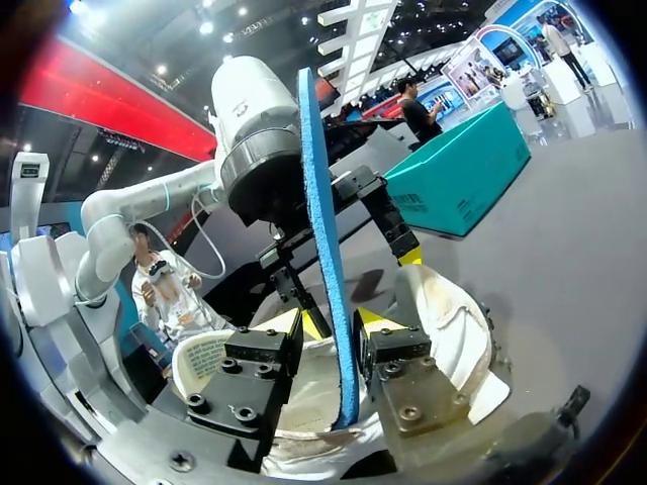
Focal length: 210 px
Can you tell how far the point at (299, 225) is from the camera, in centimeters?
19.4 cm from the camera.
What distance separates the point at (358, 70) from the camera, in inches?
Its depth is about 216.8 in.
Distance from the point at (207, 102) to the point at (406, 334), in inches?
It's about 250.0 in.
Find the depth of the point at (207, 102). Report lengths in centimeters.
Close to 426.0 cm.
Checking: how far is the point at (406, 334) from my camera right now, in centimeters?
The camera is 7.8 cm from the point at (406, 334).
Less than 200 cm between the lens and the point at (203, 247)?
no
